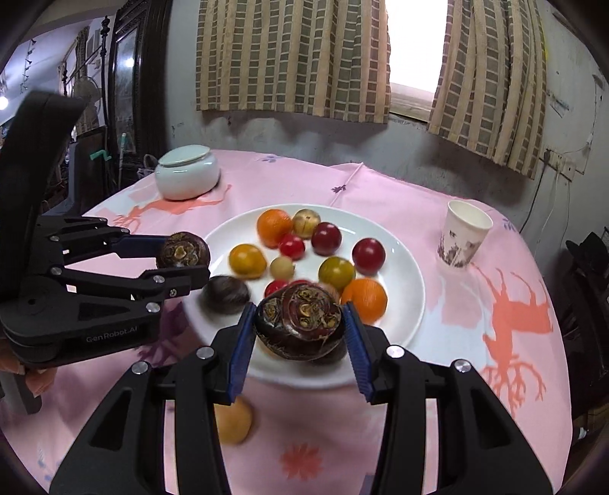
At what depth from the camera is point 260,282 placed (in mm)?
255

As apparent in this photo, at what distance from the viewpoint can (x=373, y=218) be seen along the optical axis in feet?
1.178

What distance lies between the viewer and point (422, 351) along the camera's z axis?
0.191 meters

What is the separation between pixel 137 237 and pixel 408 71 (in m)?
1.002

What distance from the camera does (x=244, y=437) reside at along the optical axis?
0.125 m

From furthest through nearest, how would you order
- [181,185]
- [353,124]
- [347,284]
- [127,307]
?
[353,124] → [181,185] → [347,284] → [127,307]

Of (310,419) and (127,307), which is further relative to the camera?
(310,419)

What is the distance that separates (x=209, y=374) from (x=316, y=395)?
133 millimetres

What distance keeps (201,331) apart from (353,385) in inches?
5.37

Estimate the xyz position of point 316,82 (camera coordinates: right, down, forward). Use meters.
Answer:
(0.049, -0.555, 0.640)

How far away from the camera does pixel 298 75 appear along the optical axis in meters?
0.711

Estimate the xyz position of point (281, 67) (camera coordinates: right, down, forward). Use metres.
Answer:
(-0.076, -0.681, 0.687)

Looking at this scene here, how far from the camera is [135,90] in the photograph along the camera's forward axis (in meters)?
0.843

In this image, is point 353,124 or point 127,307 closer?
point 127,307

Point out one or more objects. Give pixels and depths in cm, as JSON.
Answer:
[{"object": "yellow round fruit", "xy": [232, 420], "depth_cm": 12.4}]

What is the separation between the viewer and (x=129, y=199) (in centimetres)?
39.8

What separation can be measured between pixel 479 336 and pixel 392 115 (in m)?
0.838

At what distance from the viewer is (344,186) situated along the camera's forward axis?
423 millimetres
